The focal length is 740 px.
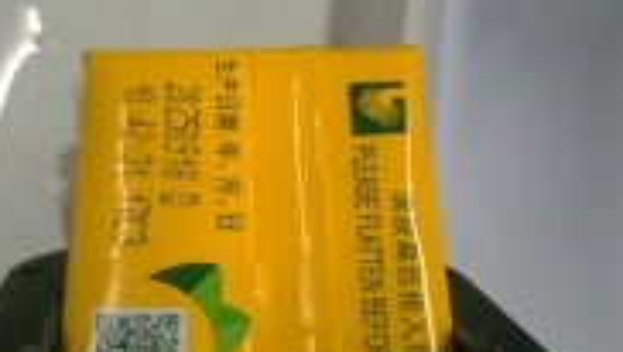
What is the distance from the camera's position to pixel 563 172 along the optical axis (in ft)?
0.772

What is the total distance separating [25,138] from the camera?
0.686 ft

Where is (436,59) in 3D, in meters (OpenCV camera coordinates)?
(0.036, -0.035, 0.243)

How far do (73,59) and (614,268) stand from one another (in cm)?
16.7

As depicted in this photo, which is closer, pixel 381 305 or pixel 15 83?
pixel 381 305

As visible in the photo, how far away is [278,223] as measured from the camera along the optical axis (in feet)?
0.278

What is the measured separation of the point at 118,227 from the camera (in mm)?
82

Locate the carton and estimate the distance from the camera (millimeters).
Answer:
[261,350], 78 millimeters

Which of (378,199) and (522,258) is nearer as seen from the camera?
(378,199)

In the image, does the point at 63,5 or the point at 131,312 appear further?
the point at 63,5

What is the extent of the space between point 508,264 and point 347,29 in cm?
8.5

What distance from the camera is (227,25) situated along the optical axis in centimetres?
23.5

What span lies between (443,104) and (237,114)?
0.155 metres

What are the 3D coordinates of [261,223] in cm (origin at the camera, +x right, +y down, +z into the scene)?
(-0.6, 0.5, 8.4)

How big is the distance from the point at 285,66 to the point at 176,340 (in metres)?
0.037

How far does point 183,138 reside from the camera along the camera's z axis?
8.8 centimetres

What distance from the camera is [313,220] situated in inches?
3.37

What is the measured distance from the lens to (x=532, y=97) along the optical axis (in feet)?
0.800
